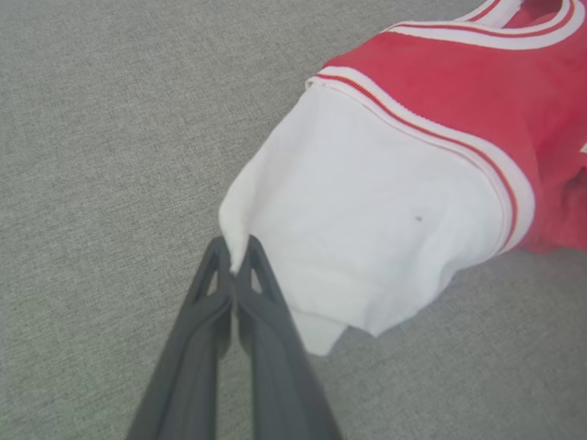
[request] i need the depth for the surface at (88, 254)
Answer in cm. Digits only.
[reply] 16.3
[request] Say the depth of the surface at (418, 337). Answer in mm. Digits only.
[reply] 178
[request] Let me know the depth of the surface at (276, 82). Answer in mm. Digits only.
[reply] 223
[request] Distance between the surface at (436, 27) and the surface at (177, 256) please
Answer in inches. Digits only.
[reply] 7.7
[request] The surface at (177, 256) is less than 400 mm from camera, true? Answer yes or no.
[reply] yes
